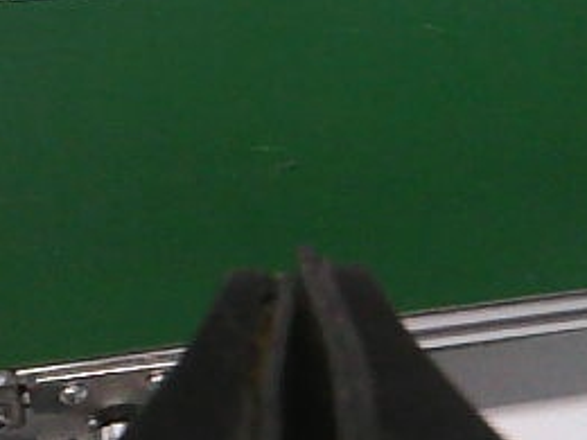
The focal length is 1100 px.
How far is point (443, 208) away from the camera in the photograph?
0.355 m

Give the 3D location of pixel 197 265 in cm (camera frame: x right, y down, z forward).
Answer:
(-2.9, 1.3, 34.0)

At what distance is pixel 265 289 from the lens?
4.34 inches

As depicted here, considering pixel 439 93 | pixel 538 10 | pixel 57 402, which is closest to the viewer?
pixel 57 402

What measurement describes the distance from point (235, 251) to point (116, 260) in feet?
0.119

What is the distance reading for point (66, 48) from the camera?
1.271 ft

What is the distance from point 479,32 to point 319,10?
5.9 centimetres

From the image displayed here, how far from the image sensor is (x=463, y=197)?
0.358 metres

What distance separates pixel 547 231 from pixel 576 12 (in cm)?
10.1

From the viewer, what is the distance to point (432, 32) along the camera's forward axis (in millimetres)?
398

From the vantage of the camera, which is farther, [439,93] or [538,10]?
[538,10]

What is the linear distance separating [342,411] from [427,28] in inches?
12.80

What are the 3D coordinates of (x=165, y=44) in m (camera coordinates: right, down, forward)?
(-0.046, -0.063, 0.391)

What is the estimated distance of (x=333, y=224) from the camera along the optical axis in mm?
350

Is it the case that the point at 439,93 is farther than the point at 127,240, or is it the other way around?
the point at 439,93

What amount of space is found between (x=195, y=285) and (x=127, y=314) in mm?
22

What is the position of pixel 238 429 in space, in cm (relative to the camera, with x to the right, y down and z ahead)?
(-0.4, 1.5, 8.3)

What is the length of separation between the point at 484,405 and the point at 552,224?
74 millimetres

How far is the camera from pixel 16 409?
0.322m

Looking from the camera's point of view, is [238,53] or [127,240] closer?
[127,240]

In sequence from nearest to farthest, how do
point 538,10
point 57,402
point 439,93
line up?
point 57,402 < point 439,93 < point 538,10

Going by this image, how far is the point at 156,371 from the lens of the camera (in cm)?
32.7

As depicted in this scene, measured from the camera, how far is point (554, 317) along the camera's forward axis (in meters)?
0.345
